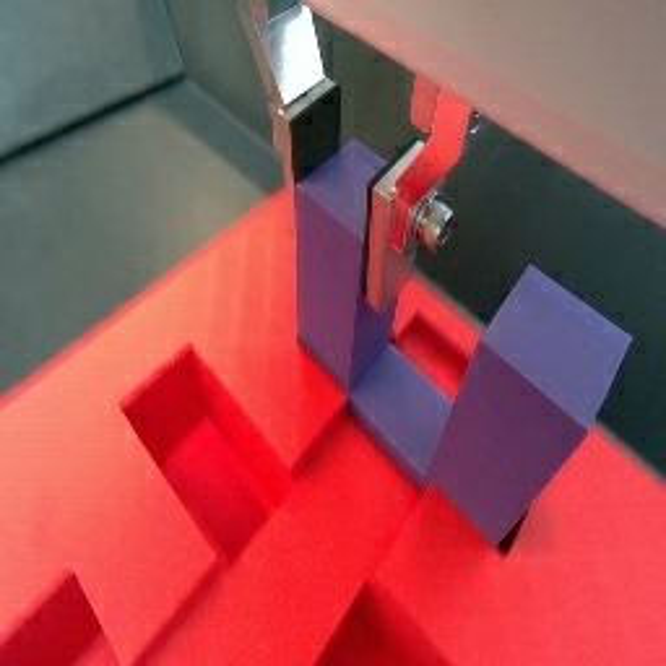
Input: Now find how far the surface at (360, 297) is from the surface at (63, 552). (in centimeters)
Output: 11.7 cm
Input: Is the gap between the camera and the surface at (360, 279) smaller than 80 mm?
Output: no
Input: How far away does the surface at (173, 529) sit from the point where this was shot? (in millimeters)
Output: 138 mm
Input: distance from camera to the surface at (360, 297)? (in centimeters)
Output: 14.0 cm
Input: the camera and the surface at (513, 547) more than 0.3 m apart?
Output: no
